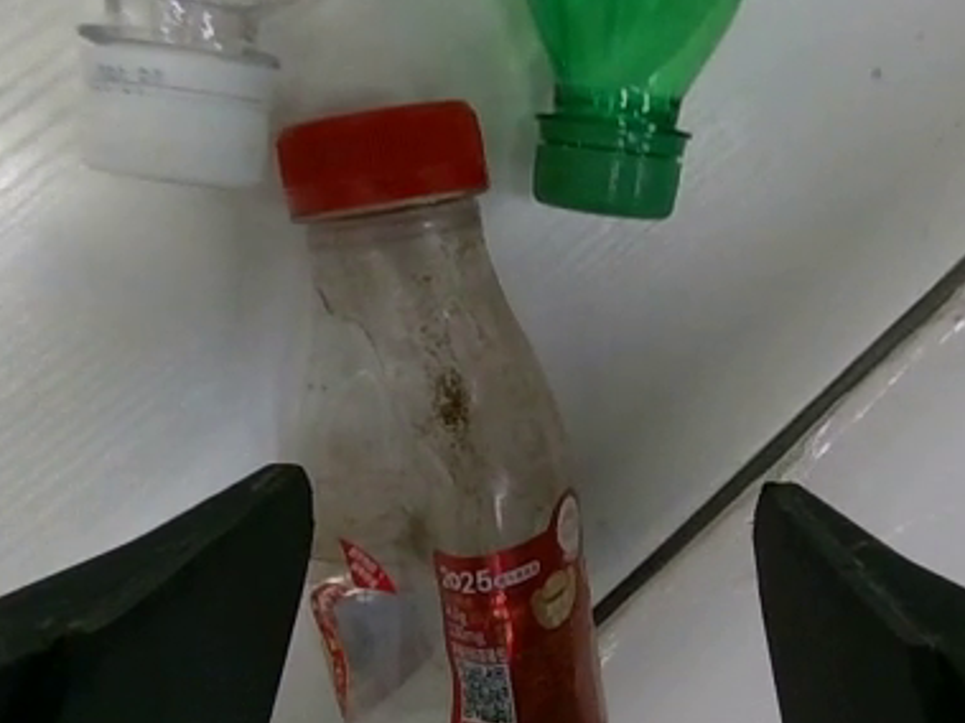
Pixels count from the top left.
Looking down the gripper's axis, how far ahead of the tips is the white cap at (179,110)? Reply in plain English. About 0.056 metres.
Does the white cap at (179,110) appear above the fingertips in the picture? Yes.
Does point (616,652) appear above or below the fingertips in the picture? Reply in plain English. Point (616,652) appears below the fingertips in the picture.
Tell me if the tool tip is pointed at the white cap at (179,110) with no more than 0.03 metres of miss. no
